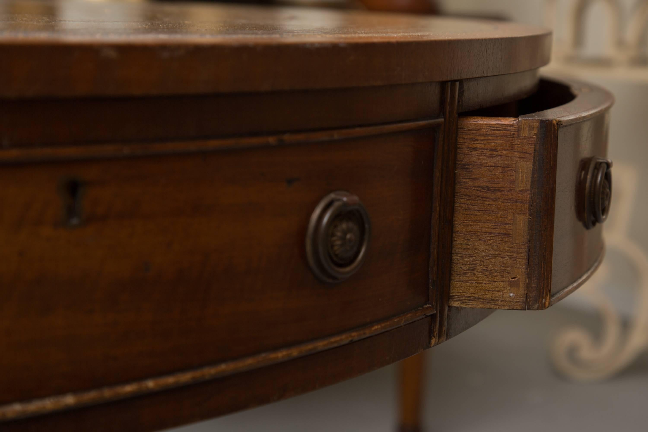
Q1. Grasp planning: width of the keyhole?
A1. 0.8 cm

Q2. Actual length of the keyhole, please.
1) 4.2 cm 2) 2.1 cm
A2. 2

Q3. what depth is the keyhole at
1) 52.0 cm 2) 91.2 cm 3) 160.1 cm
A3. 1

